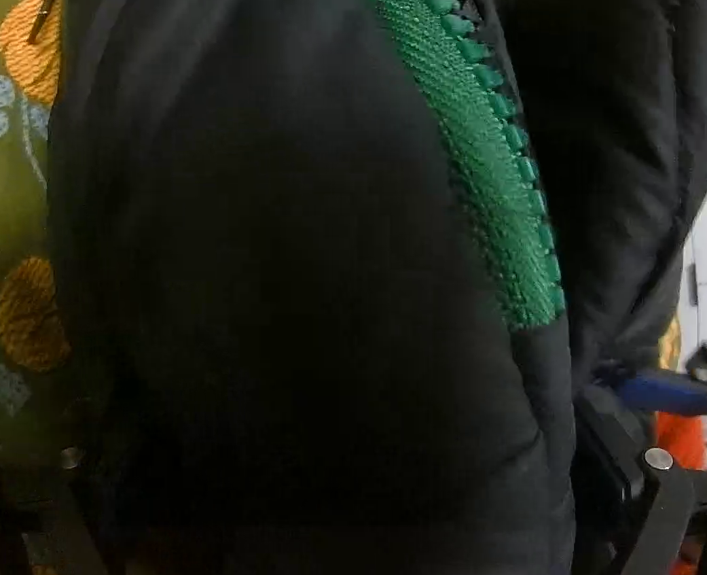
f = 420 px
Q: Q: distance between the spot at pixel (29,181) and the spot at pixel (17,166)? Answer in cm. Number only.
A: 0.5
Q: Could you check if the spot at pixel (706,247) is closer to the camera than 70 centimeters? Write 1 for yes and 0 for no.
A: 0
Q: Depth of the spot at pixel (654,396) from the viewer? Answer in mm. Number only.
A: 125
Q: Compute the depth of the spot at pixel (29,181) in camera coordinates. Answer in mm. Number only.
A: 73
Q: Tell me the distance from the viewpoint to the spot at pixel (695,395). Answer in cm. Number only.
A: 12.5
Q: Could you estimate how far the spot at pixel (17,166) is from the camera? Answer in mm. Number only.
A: 70
